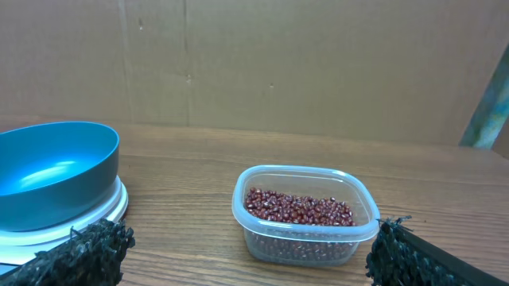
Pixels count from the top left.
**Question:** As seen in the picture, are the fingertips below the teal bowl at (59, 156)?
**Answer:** yes

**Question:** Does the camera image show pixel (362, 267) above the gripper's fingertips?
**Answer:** no

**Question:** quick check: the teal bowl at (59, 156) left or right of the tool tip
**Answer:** left

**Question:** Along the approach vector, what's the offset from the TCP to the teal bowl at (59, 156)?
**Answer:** ~250 mm

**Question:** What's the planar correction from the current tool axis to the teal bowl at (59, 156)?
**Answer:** left by 277 mm, then down by 99 mm

